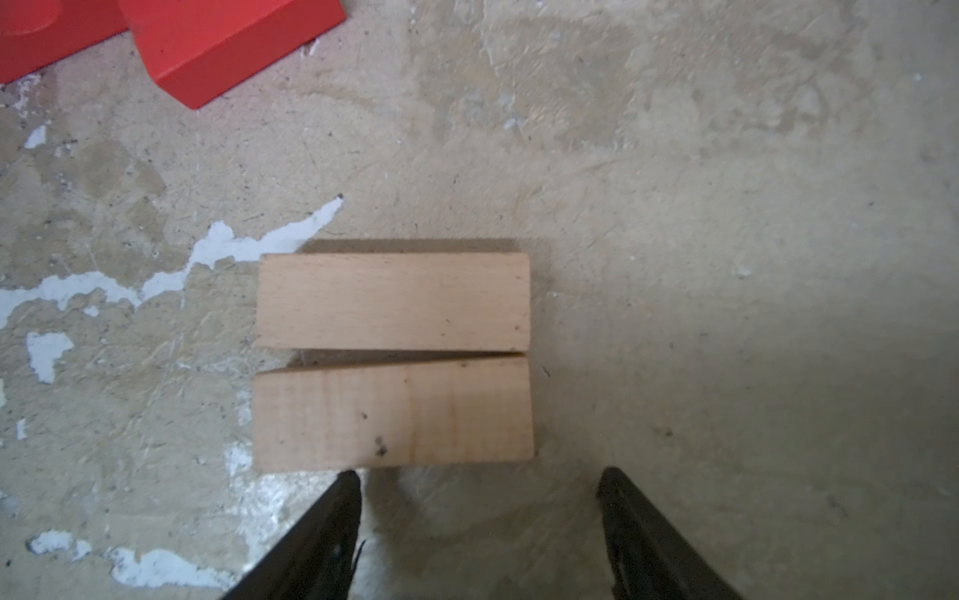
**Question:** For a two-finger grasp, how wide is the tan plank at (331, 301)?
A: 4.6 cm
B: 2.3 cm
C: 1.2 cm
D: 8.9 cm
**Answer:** B

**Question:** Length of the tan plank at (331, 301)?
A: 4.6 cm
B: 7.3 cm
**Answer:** B

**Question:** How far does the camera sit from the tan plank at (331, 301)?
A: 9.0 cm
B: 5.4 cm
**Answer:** A

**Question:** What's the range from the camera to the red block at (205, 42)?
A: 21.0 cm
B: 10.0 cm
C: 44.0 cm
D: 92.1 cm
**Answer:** B

